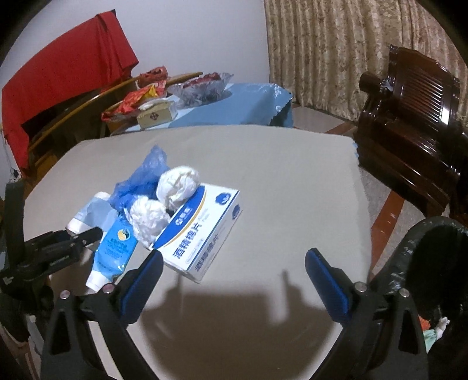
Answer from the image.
How many centimeters is the white tissue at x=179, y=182 from the camera along each axis? The axes are x forward, y left, z up; give signed x, y, z. -> 18.1, 5.7, 1.7
